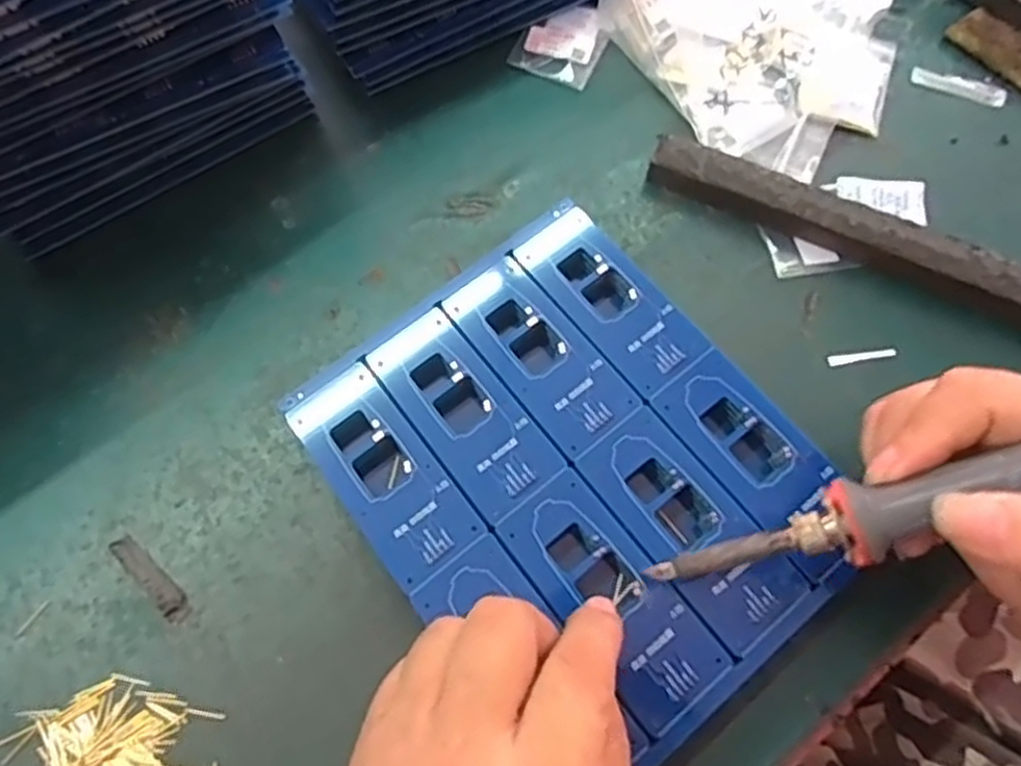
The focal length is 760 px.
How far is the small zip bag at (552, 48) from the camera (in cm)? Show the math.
Edge pixels: (588, 6), (551, 81)
Actual span: about 4.7 cm
Span in the image = sqrt((588 - 551)^2 + (81 - 6)^2) = 84 px
Distance from the camera = focal length * actual span / span in the image = 760 * 4.7 / 84 = 42.5 cm
